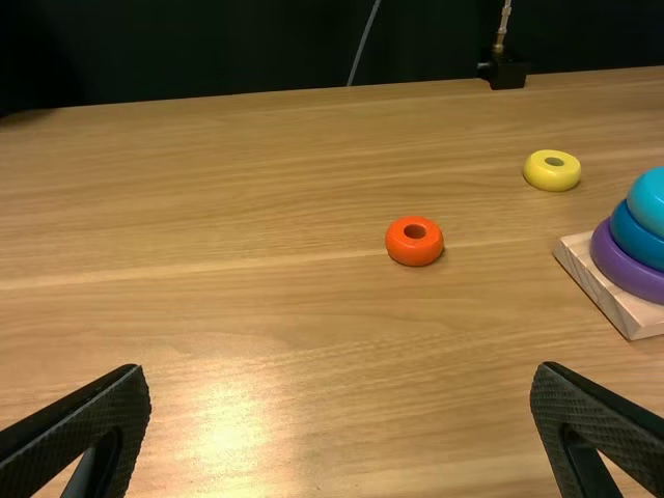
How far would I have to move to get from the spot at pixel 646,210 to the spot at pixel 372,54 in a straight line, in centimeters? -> Around 45.7 centimeters, point to point.
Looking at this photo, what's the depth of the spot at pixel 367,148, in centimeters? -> 44.1 centimeters.
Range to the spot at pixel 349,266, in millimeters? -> 306 millimeters, roughly.
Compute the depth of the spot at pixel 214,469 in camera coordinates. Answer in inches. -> It's 7.9 inches away.
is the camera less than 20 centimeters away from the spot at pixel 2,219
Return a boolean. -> false
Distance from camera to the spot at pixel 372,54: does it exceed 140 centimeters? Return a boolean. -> false
